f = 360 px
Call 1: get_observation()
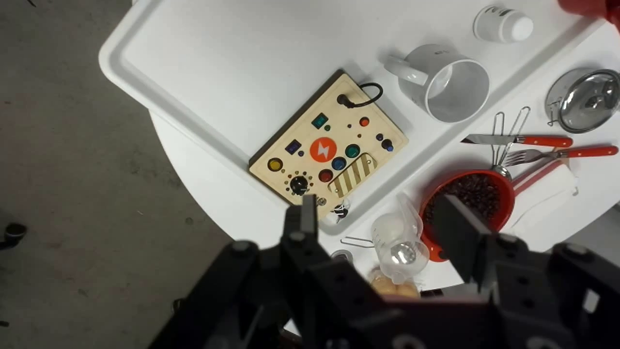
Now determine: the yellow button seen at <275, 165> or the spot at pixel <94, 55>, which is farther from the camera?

the spot at pixel <94, 55>

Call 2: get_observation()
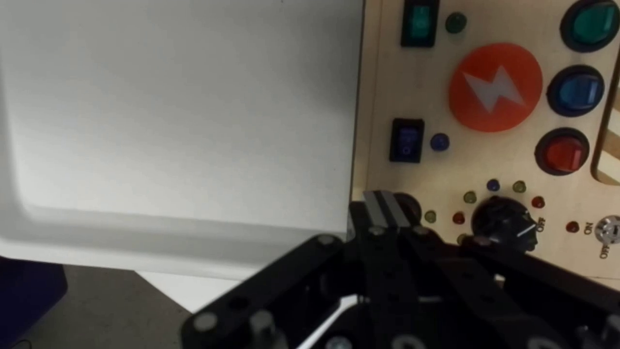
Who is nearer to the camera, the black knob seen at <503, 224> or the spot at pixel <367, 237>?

the spot at pixel <367, 237>

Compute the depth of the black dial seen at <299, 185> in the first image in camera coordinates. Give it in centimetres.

54.7 cm

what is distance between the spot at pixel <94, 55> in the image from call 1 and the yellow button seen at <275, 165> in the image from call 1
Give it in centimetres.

90.2 cm

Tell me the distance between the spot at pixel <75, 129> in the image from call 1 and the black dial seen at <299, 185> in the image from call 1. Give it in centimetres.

101.9 cm

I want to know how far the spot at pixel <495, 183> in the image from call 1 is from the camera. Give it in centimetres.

57.1 cm

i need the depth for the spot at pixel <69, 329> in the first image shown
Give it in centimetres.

166.6 cm

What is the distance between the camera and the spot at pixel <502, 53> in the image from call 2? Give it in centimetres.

16.1 cm

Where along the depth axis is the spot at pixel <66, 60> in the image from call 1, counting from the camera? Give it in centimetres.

108.1 cm

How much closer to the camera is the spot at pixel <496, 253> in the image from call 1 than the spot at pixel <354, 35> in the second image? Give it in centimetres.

7.1 cm

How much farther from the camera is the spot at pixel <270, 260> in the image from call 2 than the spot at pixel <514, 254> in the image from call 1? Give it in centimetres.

9.4 cm

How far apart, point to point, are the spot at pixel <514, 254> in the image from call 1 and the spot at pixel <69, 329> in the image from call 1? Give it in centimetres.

207.5 cm

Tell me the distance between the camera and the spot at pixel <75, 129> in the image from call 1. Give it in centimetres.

119.4 cm

